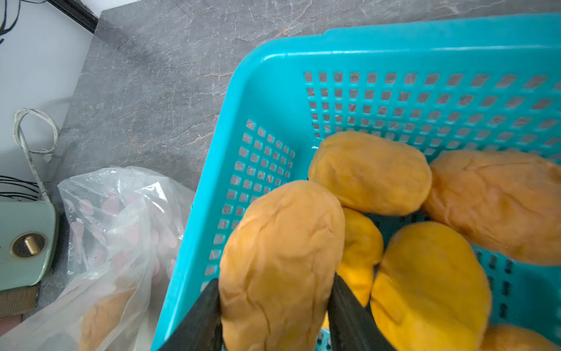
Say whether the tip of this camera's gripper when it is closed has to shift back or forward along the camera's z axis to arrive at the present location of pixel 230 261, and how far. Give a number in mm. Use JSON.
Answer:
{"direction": "back", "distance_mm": 22}

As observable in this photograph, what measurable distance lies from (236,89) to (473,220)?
0.174 m

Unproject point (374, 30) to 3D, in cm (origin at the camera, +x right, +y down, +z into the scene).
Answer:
(5.6, -7.6, 11.1)

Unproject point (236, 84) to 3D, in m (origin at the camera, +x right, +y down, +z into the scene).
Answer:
(-0.028, -0.061, 0.142)

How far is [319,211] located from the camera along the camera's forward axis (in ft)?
0.256

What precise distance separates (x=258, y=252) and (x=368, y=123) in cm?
13.8

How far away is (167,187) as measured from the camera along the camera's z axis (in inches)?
9.26

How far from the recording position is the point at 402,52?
10.5cm

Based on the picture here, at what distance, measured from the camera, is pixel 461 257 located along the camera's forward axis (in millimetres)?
113

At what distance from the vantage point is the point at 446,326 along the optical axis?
4.17 inches

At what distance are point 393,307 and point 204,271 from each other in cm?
12.5

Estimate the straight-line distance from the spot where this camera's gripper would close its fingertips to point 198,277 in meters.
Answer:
0.068

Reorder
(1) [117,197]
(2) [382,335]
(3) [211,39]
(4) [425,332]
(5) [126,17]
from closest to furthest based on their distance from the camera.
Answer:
(2) [382,335] < (4) [425,332] < (1) [117,197] < (3) [211,39] < (5) [126,17]

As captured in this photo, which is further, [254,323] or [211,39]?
[211,39]

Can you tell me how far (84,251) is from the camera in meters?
0.304

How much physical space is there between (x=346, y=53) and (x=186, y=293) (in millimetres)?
172

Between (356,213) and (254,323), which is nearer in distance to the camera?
(254,323)

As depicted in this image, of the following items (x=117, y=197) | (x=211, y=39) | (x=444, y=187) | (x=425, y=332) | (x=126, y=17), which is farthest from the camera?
(x=126, y=17)

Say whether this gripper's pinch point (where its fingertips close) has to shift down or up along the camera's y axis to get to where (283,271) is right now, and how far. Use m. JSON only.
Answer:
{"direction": "up", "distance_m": 0.019}

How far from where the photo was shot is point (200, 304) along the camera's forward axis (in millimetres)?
75

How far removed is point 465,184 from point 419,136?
0.144ft

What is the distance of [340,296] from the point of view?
0.257 feet

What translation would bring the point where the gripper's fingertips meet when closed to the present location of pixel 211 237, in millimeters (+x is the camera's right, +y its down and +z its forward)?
(-45, -10, 43)

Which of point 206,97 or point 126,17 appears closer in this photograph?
point 206,97

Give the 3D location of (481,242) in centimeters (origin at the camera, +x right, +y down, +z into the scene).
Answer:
(13.3, 4.1, 12.6)

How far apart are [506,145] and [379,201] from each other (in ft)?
0.290

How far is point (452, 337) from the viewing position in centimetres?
10.5
